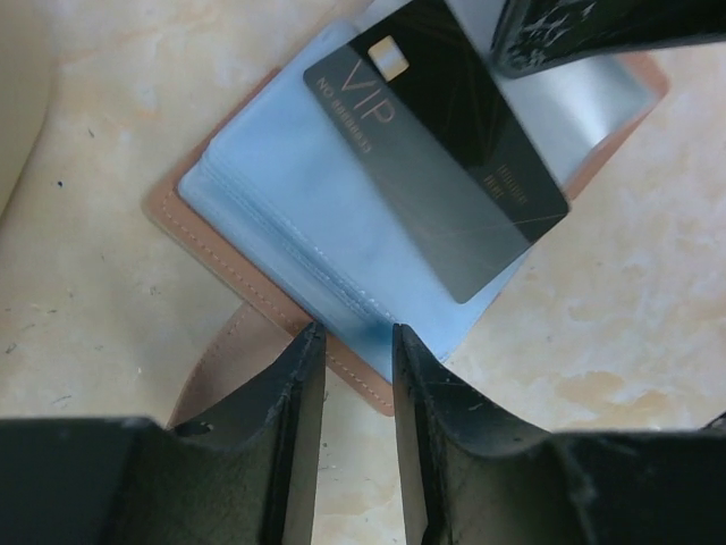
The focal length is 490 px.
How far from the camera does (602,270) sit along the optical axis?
186mm

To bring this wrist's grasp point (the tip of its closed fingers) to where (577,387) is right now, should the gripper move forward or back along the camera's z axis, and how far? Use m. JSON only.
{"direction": "forward", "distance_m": 0.036}

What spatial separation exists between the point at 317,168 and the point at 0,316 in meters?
0.10

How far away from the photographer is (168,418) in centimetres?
14.7

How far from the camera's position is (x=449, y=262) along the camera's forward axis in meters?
0.15

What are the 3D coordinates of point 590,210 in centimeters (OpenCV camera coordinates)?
(8.5, -2.3, 18.4)

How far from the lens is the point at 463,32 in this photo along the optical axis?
0.15 metres

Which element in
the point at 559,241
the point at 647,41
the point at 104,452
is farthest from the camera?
the point at 559,241

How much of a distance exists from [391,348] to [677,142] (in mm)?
142

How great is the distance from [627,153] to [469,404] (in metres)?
0.15

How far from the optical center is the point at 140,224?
5.61 inches

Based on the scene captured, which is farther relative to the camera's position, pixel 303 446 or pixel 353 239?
pixel 353 239

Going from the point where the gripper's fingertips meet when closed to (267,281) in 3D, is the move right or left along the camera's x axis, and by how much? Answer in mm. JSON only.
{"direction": "left", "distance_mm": 28}

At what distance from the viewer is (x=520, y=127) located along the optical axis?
0.16 meters

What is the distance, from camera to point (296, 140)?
0.462ft

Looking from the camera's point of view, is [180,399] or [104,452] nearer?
[104,452]

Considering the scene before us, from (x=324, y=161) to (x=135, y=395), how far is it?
8.9 cm

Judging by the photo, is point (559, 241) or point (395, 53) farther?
point (559, 241)

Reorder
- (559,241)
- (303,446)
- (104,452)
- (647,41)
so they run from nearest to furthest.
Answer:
1. (104,452)
2. (303,446)
3. (647,41)
4. (559,241)

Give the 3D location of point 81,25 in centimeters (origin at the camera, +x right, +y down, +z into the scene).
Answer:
(-8.0, -7.0, 13.6)

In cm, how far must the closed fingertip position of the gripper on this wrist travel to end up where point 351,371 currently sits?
1.7

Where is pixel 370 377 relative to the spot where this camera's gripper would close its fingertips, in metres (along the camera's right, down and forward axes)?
(0.004, 0.015, 0.012)

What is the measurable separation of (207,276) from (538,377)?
0.401ft

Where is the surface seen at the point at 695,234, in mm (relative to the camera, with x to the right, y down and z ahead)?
(134, -15, 197)

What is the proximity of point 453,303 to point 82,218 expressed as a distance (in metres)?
0.11

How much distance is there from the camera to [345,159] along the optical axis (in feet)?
0.47

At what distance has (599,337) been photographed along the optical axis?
187 millimetres
